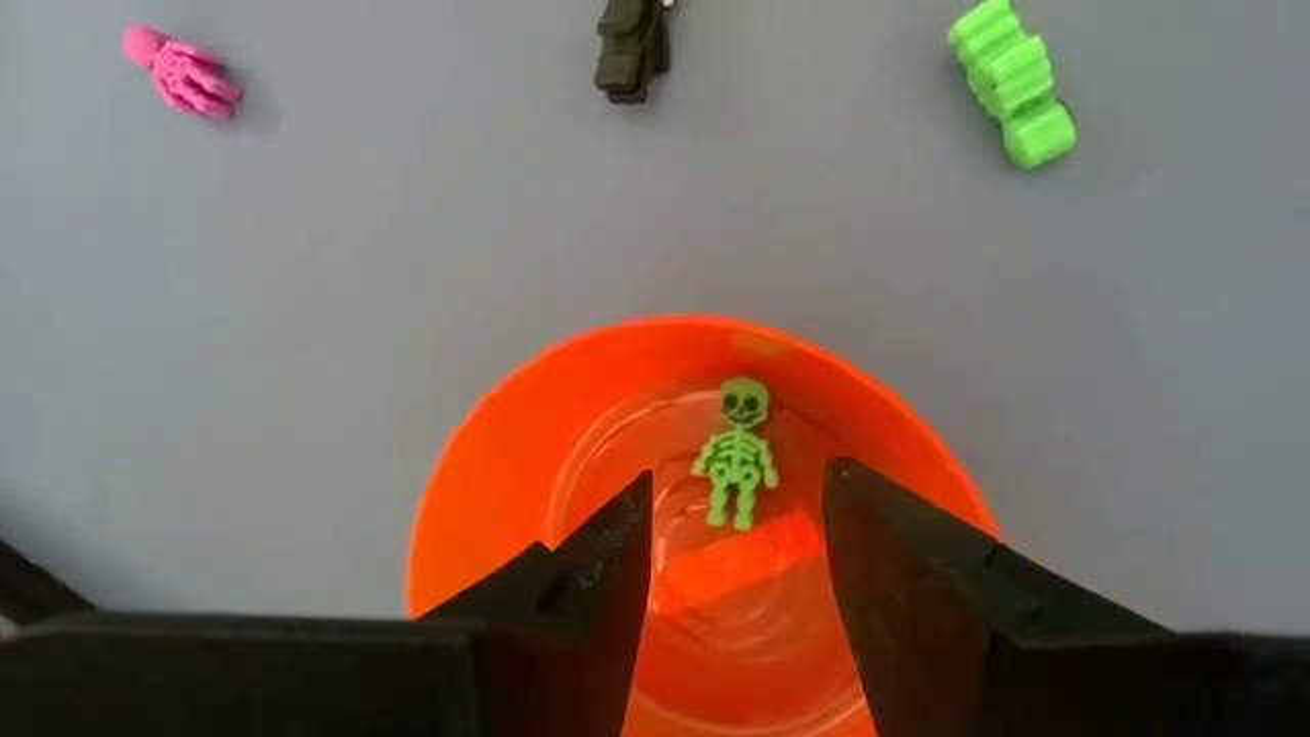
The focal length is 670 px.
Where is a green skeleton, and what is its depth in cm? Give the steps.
Position in the image: (733, 461)
Opposite edges: (724, 383), (742, 529)
Apparent size = √((742 - 724)² + (529 - 383)²) = 147 px
Real size ≈ 3.6 cm
Distance from the camera = focal length × real size / apparent size = 670 × 3.6 / 147 = 16.4 cm
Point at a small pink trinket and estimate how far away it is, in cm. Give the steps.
Position in the image: (193, 84)
Opposite edges: (124, 53), (238, 98)
Apparent size = √((238 - 124)² + (98 - 53)²) = 123 px
Real size ≈ 3.6 cm
Distance from the camera = focal length × real size / apparent size = 670 × 3.6 / 123 = 19.6 cm
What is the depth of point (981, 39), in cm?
13.6
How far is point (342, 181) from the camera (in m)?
0.193
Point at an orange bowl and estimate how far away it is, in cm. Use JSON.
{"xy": [602, 412], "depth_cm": 15.7}
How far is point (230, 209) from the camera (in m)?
0.203
